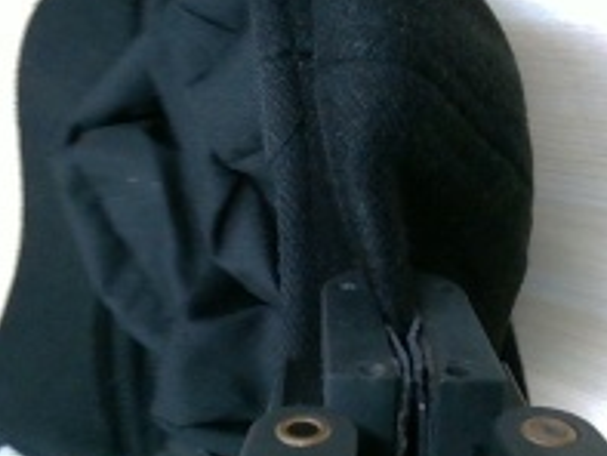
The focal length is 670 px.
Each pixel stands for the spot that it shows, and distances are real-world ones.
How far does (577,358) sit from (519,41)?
9.8 centimetres

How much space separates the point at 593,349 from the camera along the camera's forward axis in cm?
19.2

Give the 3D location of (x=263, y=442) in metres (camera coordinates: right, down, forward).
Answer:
(-0.004, 0.023, 0.069)

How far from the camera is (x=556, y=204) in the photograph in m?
0.20

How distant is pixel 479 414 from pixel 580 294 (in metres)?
0.13

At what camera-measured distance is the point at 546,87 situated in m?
0.20

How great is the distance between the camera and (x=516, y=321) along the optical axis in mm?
207

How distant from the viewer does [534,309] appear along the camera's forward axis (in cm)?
20.3

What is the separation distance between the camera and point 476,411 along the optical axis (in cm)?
7.6

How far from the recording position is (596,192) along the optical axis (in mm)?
192

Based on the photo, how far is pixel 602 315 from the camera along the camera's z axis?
0.19m

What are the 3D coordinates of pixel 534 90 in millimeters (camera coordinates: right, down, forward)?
(70, -41, 203)

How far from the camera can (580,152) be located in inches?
7.65

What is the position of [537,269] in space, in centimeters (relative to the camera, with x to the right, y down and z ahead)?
(7.2, 1.3, 20.2)
